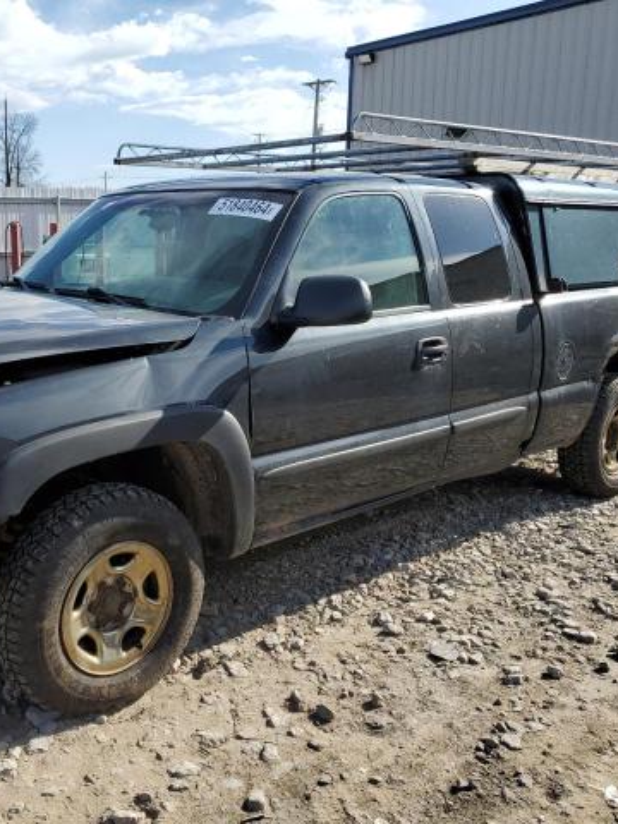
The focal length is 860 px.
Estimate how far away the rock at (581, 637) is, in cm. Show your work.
Edges: (560, 632), (598, 638)
Physical size ≈ 16.5 cm
Apparent size = √((598 − 560)² + (638 − 632)²) = 38 px
Distance = focal length × physical size / apparent size = 860 × 16.5 / 38 = 373.4 cm
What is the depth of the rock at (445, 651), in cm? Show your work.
Edges: (427, 651), (460, 651)
Physical size ≈ 13.7 cm
Apparent size = 460 − 427 = 33 px
Distance = focal length × physical size / apparent size = 860 × 13.7 / 33 = 357.0 cm
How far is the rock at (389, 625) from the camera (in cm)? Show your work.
Edges: (372, 624), (400, 624)
Physical size ≈ 12.2 cm
Apparent size = 400 − 372 = 28 px
Distance = focal length × physical size / apparent size = 860 × 12.2 / 28 = 374.7 cm
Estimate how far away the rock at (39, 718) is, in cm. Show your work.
Edges: (25, 719), (57, 719)
Physical size ≈ 11.2 cm
Apparent size = 57 − 25 = 32 px
Distance = focal length × physical size / apparent size = 860 × 11.2 / 32 = 301.0 cm
